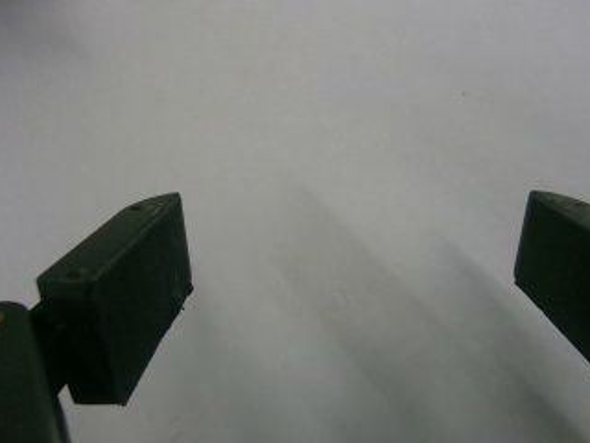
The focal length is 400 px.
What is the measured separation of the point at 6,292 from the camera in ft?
0.530

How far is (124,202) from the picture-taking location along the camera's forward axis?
0.165 m

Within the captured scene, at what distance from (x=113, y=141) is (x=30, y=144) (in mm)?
47

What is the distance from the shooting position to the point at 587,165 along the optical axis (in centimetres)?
12.1

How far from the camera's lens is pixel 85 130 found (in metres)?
0.191

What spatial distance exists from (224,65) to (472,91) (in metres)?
0.109

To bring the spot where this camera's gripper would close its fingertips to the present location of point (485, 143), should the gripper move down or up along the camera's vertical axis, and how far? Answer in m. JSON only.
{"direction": "up", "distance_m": 0.036}

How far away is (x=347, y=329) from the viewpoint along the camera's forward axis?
0.122 m

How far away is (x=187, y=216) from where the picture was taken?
6.08 inches

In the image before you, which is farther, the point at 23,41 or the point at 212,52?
the point at 23,41

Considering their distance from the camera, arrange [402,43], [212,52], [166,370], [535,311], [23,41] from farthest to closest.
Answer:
[23,41] → [212,52] → [402,43] → [166,370] → [535,311]

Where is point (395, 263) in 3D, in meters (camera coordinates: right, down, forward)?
(0.032, 0.013, 0.126)

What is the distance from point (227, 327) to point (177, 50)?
0.454ft

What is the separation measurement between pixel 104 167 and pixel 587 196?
0.601ft

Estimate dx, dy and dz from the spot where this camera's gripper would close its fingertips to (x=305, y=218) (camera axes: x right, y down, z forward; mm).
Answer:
(-13, -10, 30)

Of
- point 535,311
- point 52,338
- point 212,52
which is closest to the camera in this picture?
point 52,338

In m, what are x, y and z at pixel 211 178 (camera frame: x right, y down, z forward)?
(-0.033, -0.017, 0.160)

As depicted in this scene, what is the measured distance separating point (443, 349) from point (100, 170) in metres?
0.153

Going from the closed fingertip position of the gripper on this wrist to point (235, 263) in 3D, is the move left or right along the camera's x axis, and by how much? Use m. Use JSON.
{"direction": "left", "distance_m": 0.038}

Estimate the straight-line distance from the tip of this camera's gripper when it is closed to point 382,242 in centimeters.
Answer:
2.2

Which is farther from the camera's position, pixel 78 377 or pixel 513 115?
pixel 513 115

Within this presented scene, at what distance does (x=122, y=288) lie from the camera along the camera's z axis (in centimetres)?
7.3

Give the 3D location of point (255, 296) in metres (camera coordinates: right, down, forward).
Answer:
(-0.013, 0.025, 0.134)

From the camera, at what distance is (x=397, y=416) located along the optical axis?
10.8 cm

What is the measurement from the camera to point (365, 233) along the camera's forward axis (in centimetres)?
13.3

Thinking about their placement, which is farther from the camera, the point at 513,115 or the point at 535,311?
the point at 513,115
